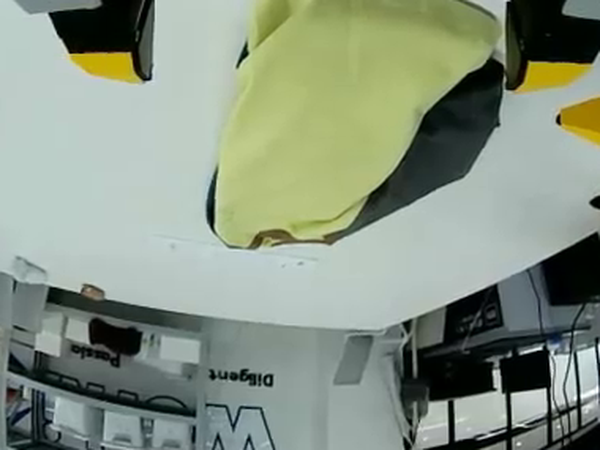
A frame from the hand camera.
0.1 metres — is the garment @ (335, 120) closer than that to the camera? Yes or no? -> no
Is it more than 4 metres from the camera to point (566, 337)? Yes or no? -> no
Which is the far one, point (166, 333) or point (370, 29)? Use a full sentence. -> Depth comparison of point (166, 333) and point (370, 29): the farther is point (166, 333).
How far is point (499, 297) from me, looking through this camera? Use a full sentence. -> The camera depth at point (499, 297) is 1.89 metres.
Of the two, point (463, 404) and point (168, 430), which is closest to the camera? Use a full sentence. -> Of point (463, 404) and point (168, 430), the one in front from the camera's view is point (168, 430).
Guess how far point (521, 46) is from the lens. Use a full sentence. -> The camera's distance to point (521, 46) comes out to 0.07 metres.
